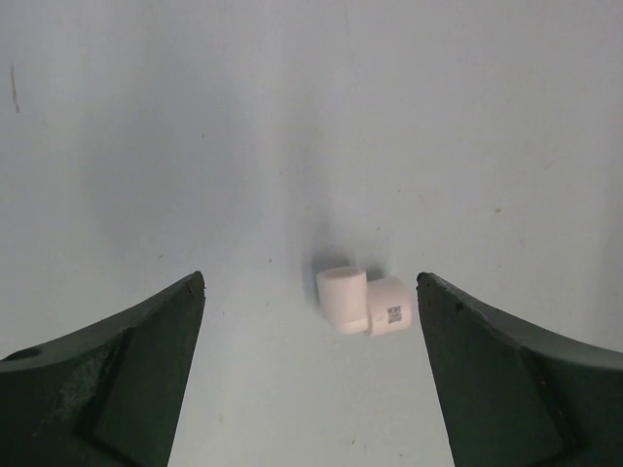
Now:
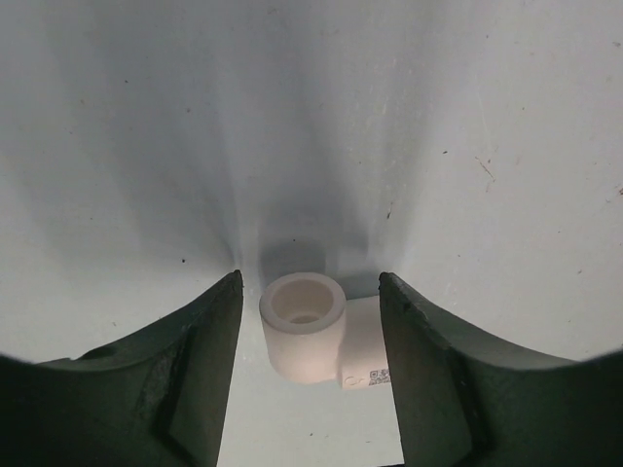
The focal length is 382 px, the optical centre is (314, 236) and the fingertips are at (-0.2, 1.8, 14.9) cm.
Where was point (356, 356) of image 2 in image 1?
[377, 299]
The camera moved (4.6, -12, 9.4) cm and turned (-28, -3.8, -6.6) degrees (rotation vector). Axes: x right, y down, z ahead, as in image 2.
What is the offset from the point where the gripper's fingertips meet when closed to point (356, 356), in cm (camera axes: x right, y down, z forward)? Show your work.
Match in image 1: (377, 299)
Lens distortion: small
With the camera's turn undone = (377, 299) rotated by (28, 3.8, 6.6) degrees = (410, 116)
Disparity in y = 116 − 356 = -240 px
Pixels from centre = 116 − 236 = -120 px
Depth = (focal length × move down − pixels from centre × move ahead) ÷ disparity = (382 × (-12) − (-120) × 9.4) ÷ (-240) = (-4584 − (-1128)) ÷ (-240) = -3456 ÷ (-240) = 14.4 cm
Right of the camera = (x − centre x) × depth ÷ focal length = (356 − 314) × 14.4 ÷ 382 = 1.6 cm
Down from the camera = (y − centre y) × depth ÷ focal length = (356 − 236) × 14.4 ÷ 382 = 4.5 cm
Offset = (right, down, depth) − fingertips = (1.6, 4.5, 14.4) − (-0.2, 1.8, 14.9) = (1.8, 2.7, -0.5) cm
Would the fingertips close on that exact spot? maybe
